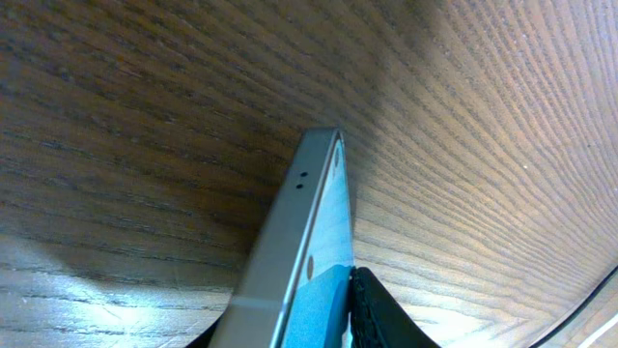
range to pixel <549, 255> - 8.8 inches
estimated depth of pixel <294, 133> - 2.9 inches
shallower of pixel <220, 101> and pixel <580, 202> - pixel <220, 101>
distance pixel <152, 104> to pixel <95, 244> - 1.3 inches
